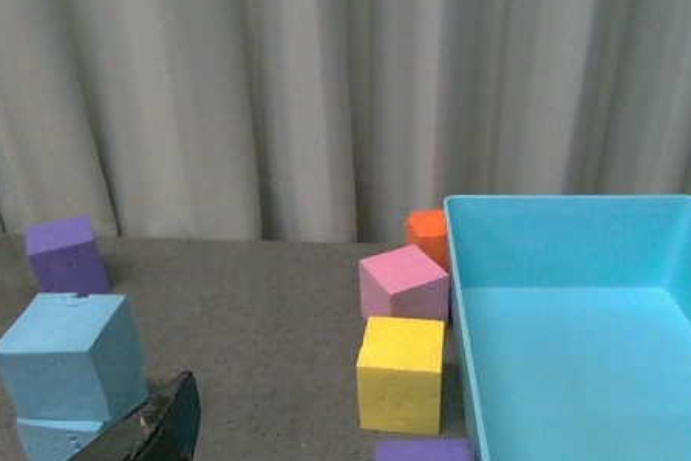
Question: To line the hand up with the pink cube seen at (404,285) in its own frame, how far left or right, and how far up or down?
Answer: 0.4 cm right; 21.7 cm down

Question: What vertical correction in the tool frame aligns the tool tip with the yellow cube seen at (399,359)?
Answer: 21.5 cm down

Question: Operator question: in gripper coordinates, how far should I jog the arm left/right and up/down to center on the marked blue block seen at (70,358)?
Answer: 20.3 cm left; 17.5 cm down

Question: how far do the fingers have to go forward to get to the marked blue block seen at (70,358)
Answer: 21.4 cm

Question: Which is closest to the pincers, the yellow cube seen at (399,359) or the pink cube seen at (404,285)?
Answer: the yellow cube

